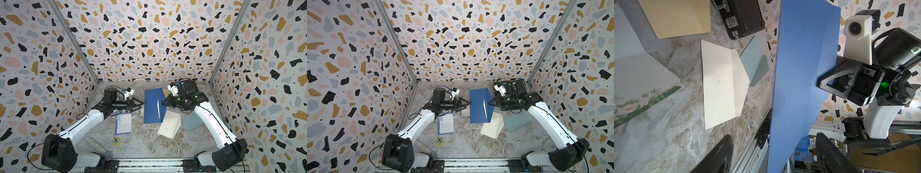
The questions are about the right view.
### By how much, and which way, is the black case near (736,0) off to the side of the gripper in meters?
0.120 metres left

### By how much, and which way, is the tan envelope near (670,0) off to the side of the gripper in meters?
0.225 metres left

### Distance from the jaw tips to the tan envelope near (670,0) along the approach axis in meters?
0.227 metres

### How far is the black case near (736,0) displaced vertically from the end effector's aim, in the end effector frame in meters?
0.113 metres up

